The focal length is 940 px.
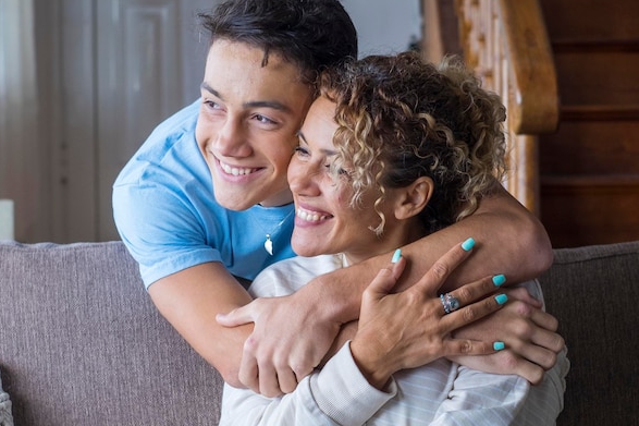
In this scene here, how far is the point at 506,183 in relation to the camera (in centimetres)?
302

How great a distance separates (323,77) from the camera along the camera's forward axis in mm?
1431

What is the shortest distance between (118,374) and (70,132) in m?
3.75

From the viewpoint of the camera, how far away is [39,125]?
16.3 ft

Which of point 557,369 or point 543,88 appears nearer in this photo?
point 557,369

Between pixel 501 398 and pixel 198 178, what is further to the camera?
pixel 198 178

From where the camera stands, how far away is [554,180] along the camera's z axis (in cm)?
303

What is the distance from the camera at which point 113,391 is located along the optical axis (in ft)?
5.52

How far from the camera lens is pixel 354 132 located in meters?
1.33

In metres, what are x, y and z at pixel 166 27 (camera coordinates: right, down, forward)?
(-0.86, -1.04, 5.28)

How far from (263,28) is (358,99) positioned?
246 mm

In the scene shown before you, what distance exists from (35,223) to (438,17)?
2.38m

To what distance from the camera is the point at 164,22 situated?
529cm

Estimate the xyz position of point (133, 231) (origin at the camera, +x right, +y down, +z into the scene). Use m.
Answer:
(-0.32, 0.03, 1.60)

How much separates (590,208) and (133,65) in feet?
9.85

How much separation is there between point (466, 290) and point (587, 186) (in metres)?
1.85

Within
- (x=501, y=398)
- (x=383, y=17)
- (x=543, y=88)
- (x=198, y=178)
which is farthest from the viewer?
(x=383, y=17)

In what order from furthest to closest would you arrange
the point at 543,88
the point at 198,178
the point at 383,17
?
the point at 383,17, the point at 543,88, the point at 198,178

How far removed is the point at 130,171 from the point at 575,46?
2189mm

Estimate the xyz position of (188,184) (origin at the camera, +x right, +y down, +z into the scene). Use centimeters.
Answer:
(-23, -5, 165)

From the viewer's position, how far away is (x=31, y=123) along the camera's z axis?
4775 mm

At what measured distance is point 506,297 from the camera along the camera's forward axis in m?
1.37

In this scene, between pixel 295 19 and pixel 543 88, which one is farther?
pixel 543 88
